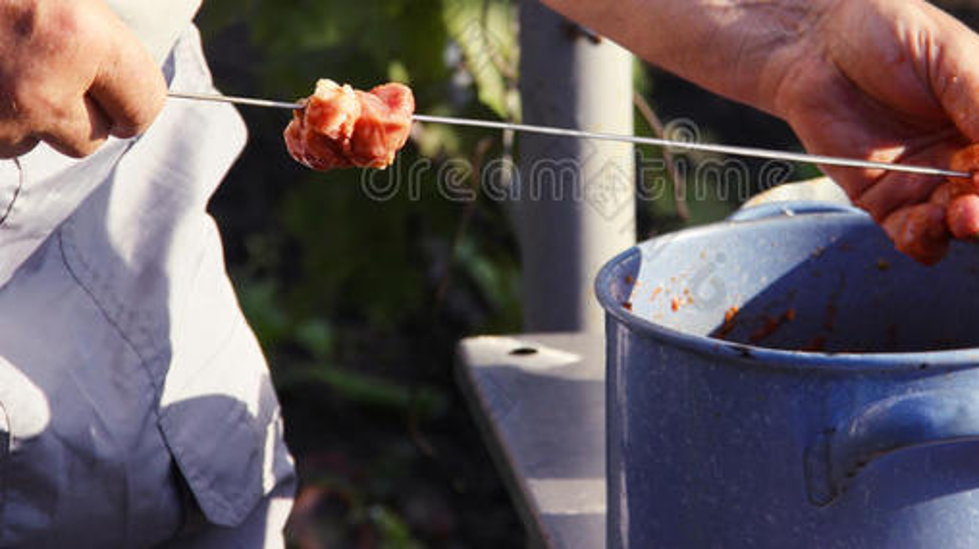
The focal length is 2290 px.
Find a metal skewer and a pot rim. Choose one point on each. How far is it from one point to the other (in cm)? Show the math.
Metal skewer: pixel (613, 137), depth: about 120.7 cm
Pot rim: pixel (879, 357), depth: about 111.2 cm
Difference across the image: about 16.7 cm
Depth difference = 120.7 - 111.2 = 9.5 cm
Total distance = sqrt(difference across the image^2 + depth difference^2) = sqrt(16.7^2 + 9.5^2) = 19.2 cm
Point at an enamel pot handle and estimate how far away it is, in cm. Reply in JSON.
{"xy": [927, 432], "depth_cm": 110.2}
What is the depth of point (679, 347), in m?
1.156
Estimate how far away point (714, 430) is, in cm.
115.4
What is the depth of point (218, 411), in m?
1.453
